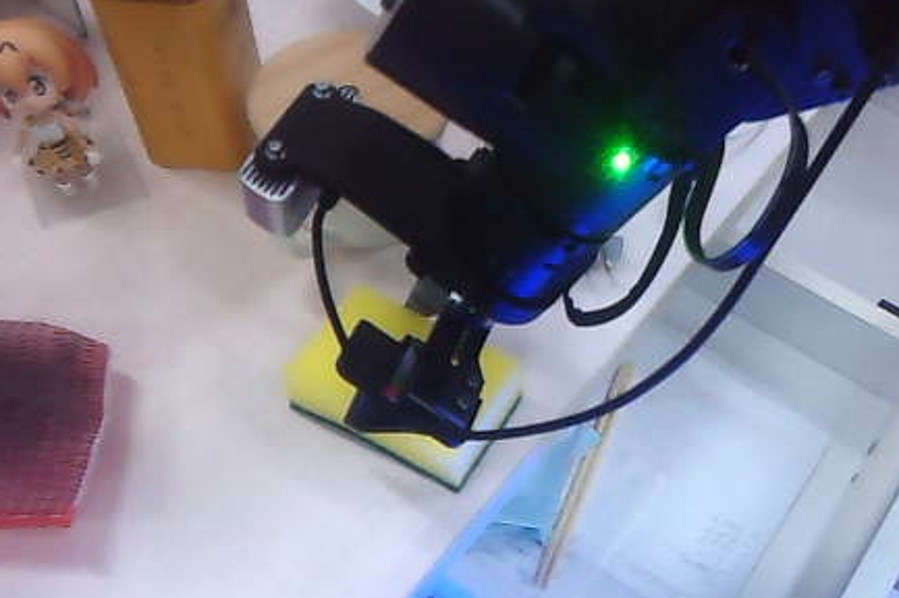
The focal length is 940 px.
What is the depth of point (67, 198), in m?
0.55
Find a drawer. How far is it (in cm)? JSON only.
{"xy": [719, 534], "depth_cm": 66.7}
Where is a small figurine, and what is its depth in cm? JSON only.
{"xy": [34, 88], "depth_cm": 49.3}
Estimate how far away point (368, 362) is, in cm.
38.2
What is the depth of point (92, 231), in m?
0.54
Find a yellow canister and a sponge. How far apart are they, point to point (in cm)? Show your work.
Yellow canister: pixel (169, 25), depth ~ 48.9 cm
Sponge: pixel (318, 381), depth ~ 47.1 cm
Offset in the image plane ~ 20.1 cm
Depth offset = 48.9 - 47.1 = 1.8 cm
Distance = sqrt(offset in the image plane**2 + depth offset**2) = sqrt(20.1**2 + 1.8**2) = 20.2 cm
